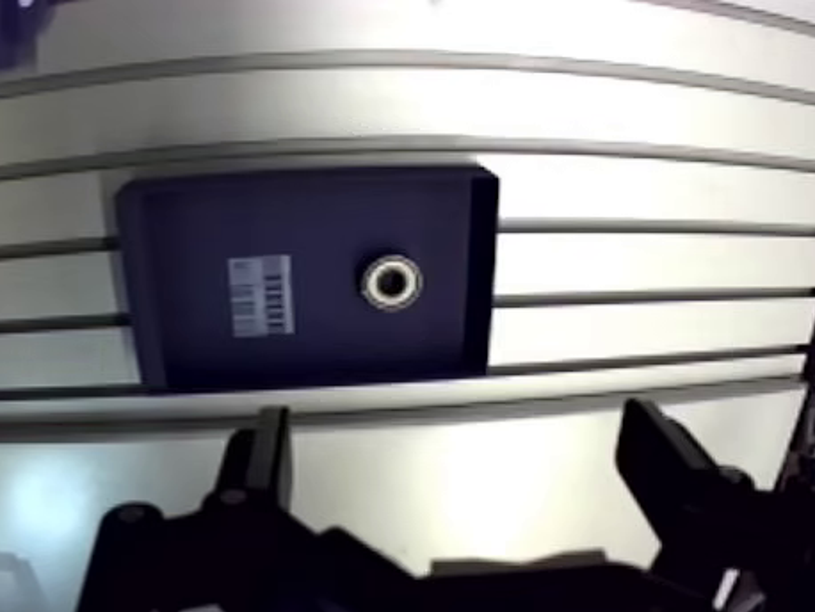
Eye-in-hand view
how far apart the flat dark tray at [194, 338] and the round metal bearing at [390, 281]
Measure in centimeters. approximately 12.3 cm
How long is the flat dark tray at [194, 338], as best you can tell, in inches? approximately 8.3 in
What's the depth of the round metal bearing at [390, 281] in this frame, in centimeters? approximately 40.4 cm
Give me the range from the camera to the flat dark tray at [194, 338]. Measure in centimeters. approximately 41.2 cm
